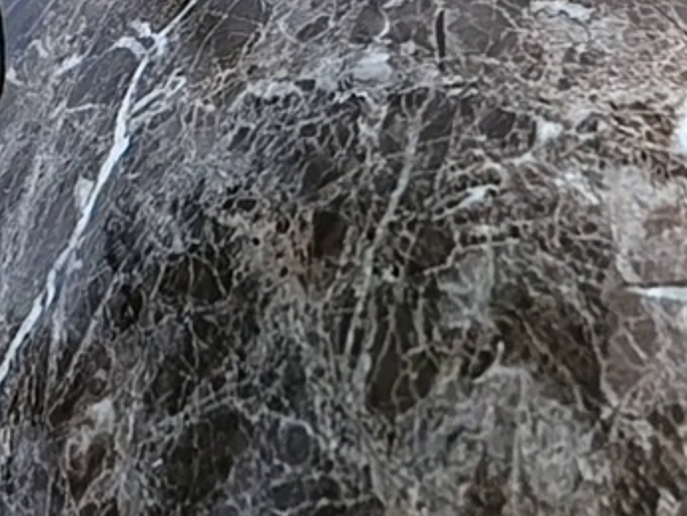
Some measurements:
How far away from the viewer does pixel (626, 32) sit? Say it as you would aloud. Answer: fourteen centimetres
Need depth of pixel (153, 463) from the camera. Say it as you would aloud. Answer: fourteen centimetres
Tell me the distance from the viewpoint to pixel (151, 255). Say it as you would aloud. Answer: seventeen centimetres
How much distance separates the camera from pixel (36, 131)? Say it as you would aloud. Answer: twenty-three centimetres
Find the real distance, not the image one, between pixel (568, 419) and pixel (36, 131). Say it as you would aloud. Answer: twenty-one centimetres
